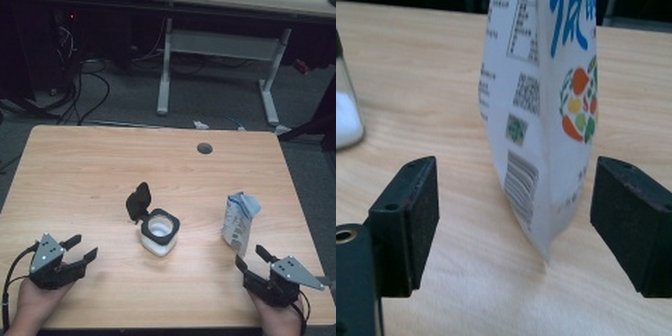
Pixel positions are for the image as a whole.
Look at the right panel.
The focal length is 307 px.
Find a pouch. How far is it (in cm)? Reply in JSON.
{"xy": [543, 106], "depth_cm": 12.3}
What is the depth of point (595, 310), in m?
0.136
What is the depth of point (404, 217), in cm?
7.1
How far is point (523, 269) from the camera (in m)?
0.153
